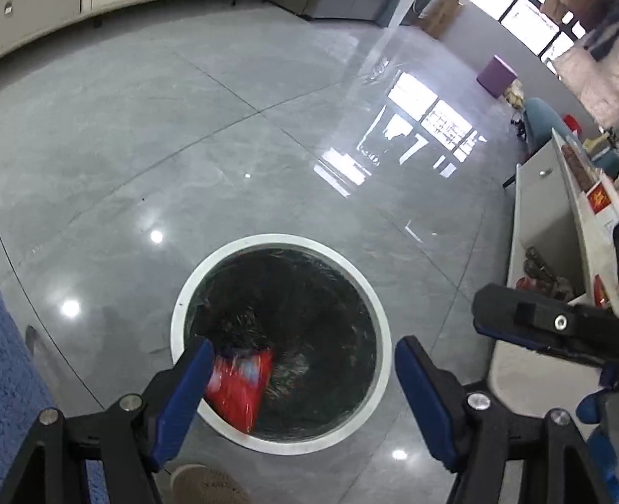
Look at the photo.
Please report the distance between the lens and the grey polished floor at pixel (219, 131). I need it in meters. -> Its depth is about 0.792 m.
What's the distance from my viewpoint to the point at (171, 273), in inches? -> I'd say 22.3 in.
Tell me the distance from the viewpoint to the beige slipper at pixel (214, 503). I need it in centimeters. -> Looks like 34.8 cm.
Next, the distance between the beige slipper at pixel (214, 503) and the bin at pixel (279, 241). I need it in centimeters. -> Roughly 42.3 cm in a straight line.
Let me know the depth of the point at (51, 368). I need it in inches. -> The depth is 15.1 in.
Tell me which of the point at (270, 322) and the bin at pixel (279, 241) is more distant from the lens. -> Looks like the point at (270, 322).
